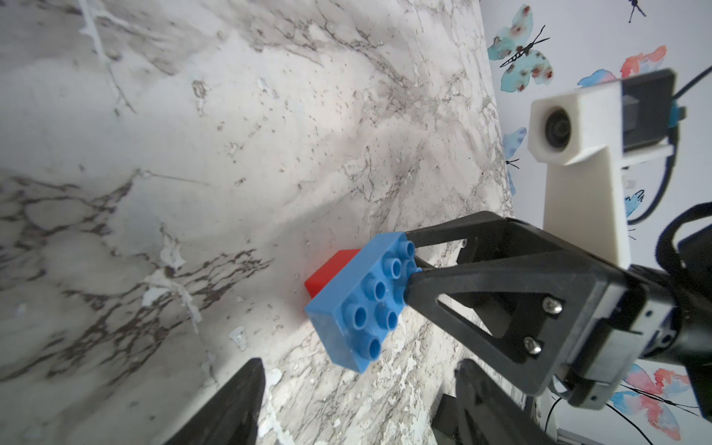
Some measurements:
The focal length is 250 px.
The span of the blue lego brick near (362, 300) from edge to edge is 35 mm.
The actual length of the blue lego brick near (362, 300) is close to 61 mm.
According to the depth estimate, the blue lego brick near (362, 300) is 106 mm from the camera.
